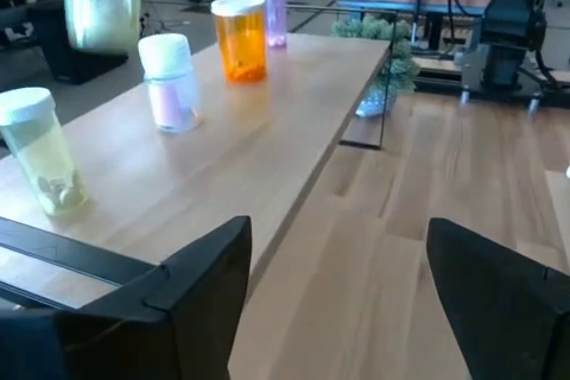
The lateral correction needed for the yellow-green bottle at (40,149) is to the left.
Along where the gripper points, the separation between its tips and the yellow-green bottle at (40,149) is 8.0 centimetres.
